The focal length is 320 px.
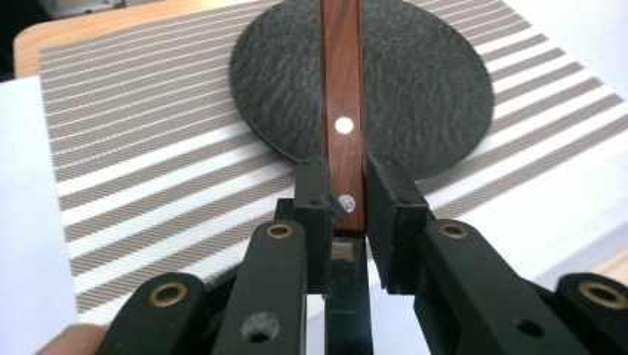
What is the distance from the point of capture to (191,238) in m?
0.200

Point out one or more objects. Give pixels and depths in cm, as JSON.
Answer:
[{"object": "dark plate", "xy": [415, 82], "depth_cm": 26.7}, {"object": "wooden handle", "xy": [341, 96], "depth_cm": 10.3}]

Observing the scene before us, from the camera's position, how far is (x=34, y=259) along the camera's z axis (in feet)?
0.620

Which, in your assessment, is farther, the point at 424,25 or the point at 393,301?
the point at 424,25

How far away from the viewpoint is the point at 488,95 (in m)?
0.249

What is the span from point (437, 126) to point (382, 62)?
3.09 inches

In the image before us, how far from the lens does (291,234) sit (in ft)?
0.230

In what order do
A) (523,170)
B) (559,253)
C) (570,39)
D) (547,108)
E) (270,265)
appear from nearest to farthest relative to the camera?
(270,265) → (559,253) → (523,170) → (547,108) → (570,39)

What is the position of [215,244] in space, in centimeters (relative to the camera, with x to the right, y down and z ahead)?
(-6.1, 4.2, 20.0)

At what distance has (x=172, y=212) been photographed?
0.208 m

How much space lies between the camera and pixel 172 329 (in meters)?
0.050

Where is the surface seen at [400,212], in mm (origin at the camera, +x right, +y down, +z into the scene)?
(20, 8, 75)

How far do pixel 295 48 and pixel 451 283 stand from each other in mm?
257

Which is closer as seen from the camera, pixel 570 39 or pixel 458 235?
pixel 458 235

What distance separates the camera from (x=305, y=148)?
0.718ft

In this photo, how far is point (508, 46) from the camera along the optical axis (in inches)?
12.52

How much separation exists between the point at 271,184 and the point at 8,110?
0.210 m

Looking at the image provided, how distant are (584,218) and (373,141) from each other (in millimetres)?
160
